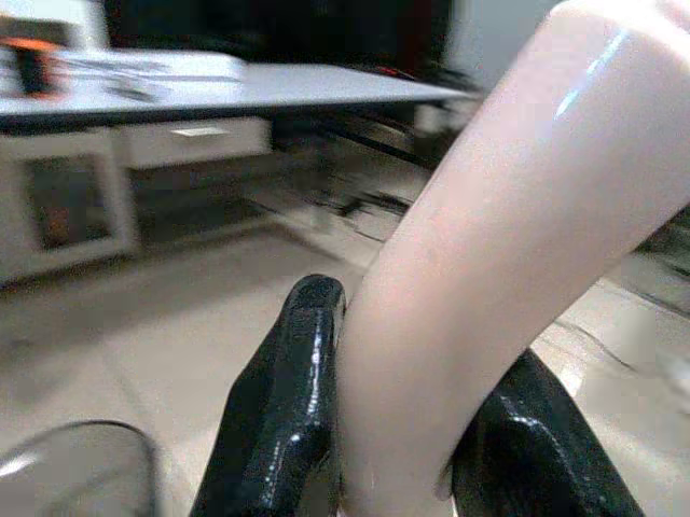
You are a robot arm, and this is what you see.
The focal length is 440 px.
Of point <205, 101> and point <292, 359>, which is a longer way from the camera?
Point <205, 101>
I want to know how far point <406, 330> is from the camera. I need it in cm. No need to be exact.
6 centimeters
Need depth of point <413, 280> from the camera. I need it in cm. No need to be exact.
6 centimeters
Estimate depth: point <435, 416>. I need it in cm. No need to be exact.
6 centimeters
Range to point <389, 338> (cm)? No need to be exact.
6 centimeters
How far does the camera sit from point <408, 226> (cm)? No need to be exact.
6 centimeters
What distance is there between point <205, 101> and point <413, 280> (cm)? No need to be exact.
86 centimeters
